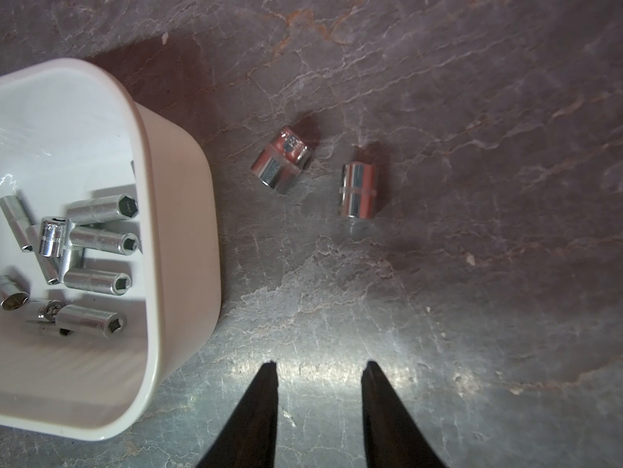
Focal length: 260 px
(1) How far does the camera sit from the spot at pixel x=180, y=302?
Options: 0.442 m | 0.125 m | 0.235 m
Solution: 0.125 m
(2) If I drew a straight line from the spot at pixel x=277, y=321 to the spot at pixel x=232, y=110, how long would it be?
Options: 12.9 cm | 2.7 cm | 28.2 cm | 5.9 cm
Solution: 12.9 cm
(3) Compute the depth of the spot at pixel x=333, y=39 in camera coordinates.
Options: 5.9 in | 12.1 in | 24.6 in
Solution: 5.9 in
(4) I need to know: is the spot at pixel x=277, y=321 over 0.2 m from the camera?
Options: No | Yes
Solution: No
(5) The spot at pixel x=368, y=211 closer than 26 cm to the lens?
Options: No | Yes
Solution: Yes
